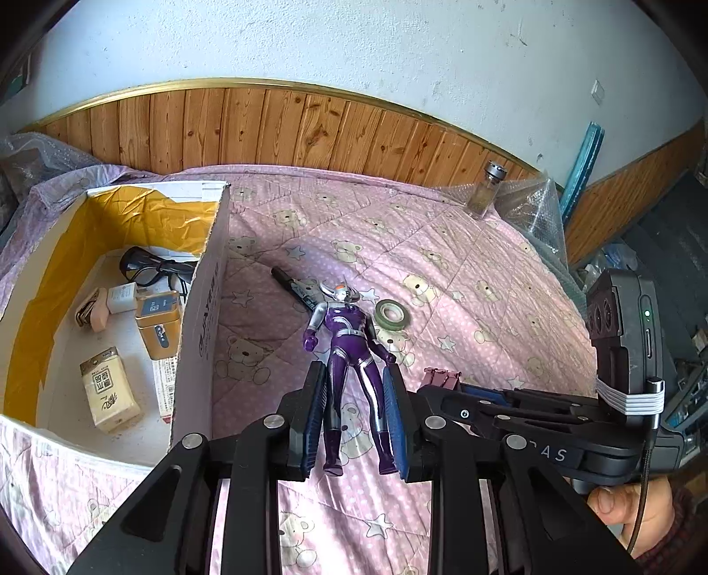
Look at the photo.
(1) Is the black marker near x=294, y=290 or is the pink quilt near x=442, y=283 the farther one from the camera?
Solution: the pink quilt
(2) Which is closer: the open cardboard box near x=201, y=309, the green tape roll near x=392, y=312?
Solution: I'd say the open cardboard box.
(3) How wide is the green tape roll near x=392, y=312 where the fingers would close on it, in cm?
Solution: About 5.2 cm, judging by the image.
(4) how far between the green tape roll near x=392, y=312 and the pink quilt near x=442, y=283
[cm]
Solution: It comes to 13.7 cm.
